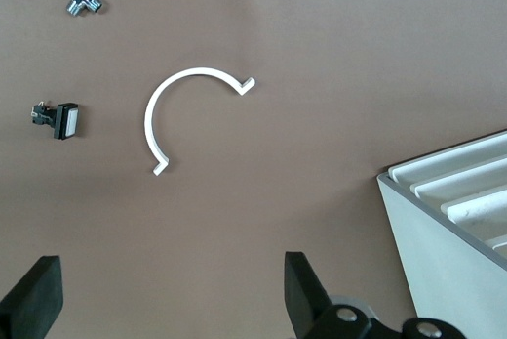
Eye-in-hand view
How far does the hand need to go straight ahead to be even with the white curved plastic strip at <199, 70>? 15.3 inches
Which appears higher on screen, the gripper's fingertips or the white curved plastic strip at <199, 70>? the white curved plastic strip at <199, 70>
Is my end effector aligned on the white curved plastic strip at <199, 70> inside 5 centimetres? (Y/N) N
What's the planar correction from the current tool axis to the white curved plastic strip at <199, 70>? 0.4 inches right and 3.8 inches up
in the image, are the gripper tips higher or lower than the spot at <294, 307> higher
